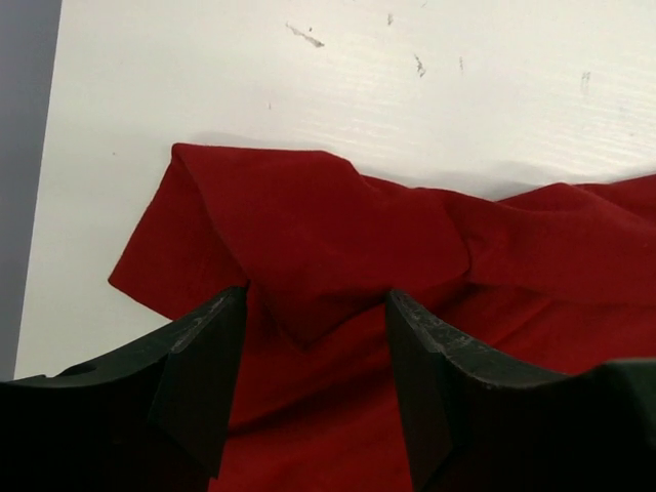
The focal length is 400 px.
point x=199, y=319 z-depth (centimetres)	11.0
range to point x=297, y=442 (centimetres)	18.0
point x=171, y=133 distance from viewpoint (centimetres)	20.1
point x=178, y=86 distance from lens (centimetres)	19.9
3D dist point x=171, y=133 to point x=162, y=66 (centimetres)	3.4
